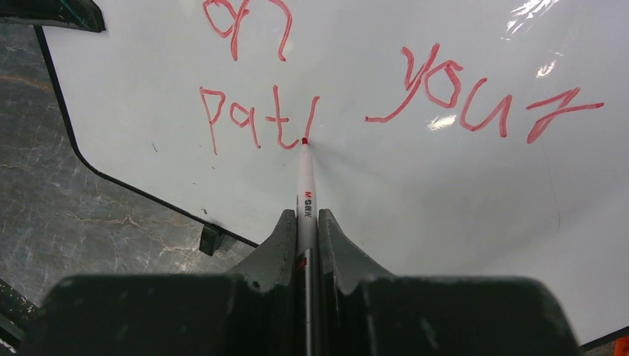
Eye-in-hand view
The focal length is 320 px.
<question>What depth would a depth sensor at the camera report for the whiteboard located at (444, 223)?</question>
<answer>~7.3 inches.</answer>
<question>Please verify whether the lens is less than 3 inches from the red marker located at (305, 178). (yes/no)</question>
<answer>No.</answer>
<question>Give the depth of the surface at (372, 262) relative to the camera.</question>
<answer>~3.4 inches.</answer>
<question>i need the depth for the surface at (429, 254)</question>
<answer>~8.0 inches.</answer>
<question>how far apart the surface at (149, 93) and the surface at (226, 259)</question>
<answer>~6.1 inches.</answer>
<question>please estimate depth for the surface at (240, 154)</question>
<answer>~8.4 inches.</answer>
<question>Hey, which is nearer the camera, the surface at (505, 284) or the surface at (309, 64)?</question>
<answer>The surface at (505, 284).</answer>
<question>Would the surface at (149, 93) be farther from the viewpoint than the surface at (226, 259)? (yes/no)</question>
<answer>No.</answer>
